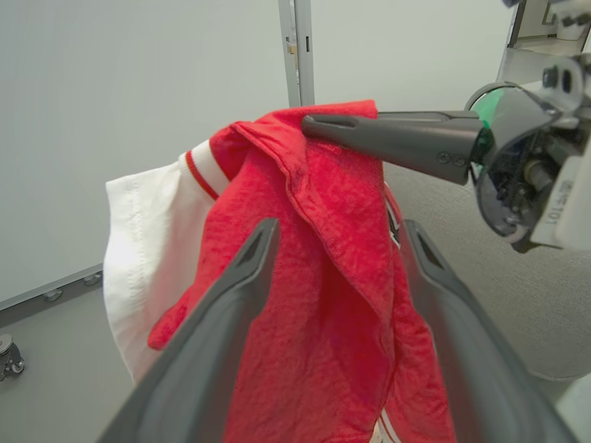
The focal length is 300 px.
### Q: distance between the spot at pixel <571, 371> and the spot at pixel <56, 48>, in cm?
102.1 cm

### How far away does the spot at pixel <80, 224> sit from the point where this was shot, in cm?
72.9 cm

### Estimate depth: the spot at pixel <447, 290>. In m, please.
0.084 m

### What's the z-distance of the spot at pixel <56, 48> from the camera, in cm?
57.5 cm

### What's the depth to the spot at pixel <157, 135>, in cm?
72.5 cm

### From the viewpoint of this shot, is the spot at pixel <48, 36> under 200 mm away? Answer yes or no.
no

